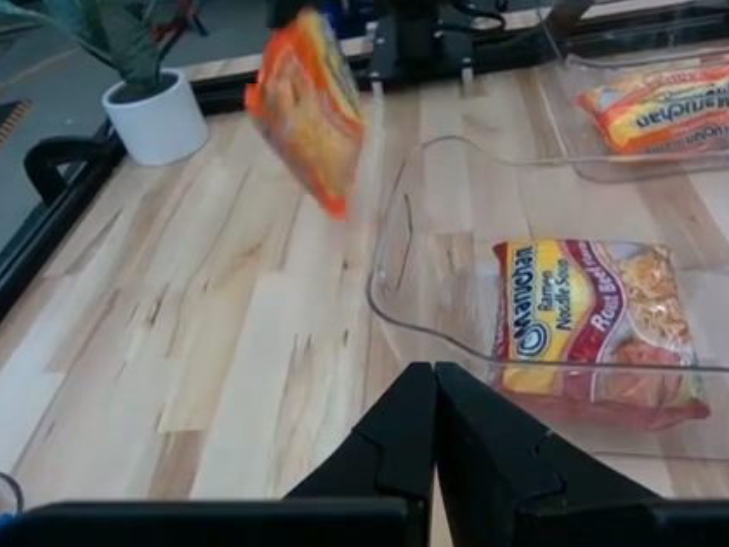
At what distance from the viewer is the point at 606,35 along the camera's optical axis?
0.634 meters

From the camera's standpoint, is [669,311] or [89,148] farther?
[89,148]

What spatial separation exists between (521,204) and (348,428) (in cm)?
25.8

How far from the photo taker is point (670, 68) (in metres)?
0.460

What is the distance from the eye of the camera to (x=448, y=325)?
40.2cm

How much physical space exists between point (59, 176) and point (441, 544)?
62.4 cm

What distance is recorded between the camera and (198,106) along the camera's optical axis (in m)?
0.697

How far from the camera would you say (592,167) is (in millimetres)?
500

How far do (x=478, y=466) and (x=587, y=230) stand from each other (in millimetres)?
415

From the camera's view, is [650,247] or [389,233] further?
[389,233]

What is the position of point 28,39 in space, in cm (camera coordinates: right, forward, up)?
(-286.5, 487.9, 199.8)

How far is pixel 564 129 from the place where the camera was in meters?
0.566

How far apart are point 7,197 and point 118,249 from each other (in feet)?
8.753

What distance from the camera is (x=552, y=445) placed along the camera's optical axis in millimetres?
69

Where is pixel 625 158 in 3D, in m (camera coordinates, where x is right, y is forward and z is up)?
(0.220, 0.469, 0.096)

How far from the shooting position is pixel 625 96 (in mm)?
464

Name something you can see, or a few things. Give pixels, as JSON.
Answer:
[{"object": "orange noodle packet", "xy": [308, 113]}]

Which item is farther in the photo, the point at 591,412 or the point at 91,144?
the point at 91,144
